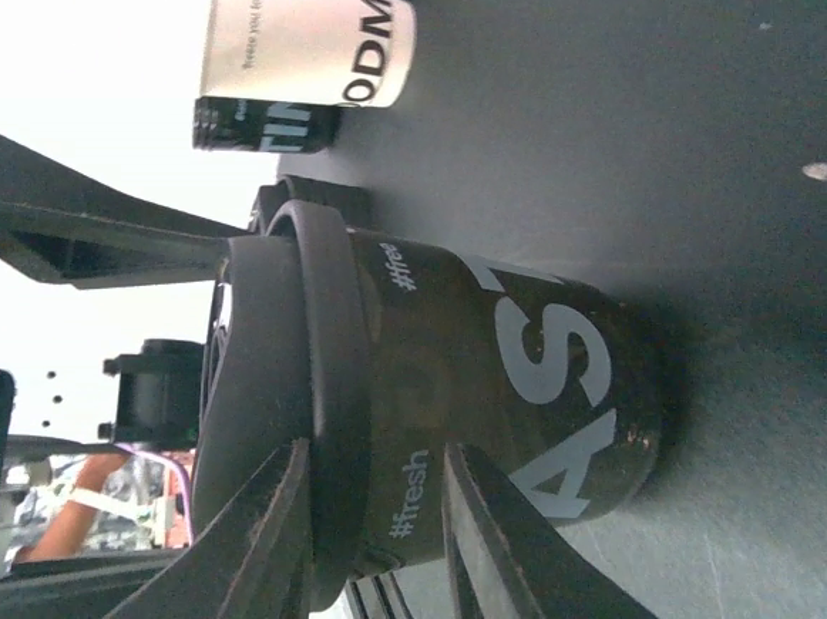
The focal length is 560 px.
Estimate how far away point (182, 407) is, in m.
0.441
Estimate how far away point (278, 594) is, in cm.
6.5
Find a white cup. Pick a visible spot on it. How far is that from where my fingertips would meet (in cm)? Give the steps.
Where the fingertips would meet: pixel (382, 473), depth ≈ 9.6 cm
White cup: pixel (301, 32), depth ≈ 28.0 cm
Forward = object depth − fingertip depth = 28.0 − 9.6 = 18.4 cm
Right of the fingertips ≈ -3.6 cm
Down from the fingertips ≈ -15.8 cm
Straight-line distance = √(forward² + right² + down²) = √(18.4² + (-3.6)² + (-15.8)²) = 24.5 cm
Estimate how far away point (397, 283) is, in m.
0.110
